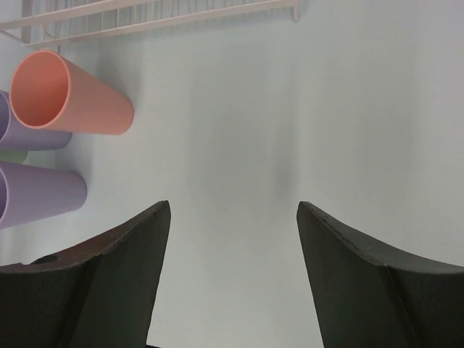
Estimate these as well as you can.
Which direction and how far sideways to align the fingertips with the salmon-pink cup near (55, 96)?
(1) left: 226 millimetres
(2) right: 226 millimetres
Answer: (1) left: 226 millimetres
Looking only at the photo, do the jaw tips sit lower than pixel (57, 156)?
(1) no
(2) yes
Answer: (2) yes
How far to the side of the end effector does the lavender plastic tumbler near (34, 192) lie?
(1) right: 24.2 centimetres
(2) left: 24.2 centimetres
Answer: (2) left: 24.2 centimetres
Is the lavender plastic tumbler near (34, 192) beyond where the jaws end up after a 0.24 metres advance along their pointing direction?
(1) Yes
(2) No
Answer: (2) No
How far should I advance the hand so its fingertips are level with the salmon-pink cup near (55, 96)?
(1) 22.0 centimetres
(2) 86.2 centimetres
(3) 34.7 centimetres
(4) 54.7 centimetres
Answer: (1) 22.0 centimetres
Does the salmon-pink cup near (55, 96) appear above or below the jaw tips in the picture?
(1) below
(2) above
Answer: (2) above
